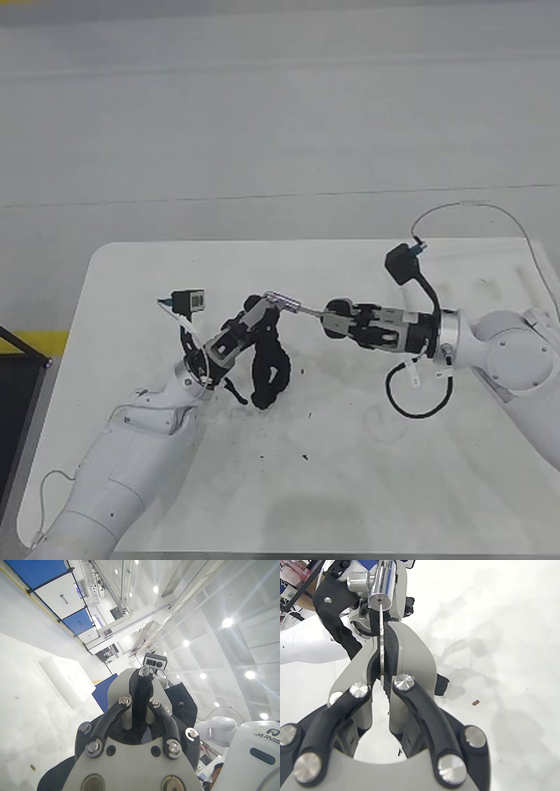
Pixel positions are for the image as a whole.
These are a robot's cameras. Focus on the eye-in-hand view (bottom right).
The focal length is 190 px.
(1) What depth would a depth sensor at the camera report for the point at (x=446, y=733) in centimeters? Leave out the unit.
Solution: 7.7
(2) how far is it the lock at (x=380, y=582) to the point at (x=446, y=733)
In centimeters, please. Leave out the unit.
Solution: 11.3
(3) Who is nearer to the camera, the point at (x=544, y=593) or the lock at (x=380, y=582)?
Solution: lock at (x=380, y=582)
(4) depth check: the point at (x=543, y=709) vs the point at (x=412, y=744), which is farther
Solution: point at (x=543, y=709)
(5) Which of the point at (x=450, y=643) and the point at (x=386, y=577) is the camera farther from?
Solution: point at (x=450, y=643)
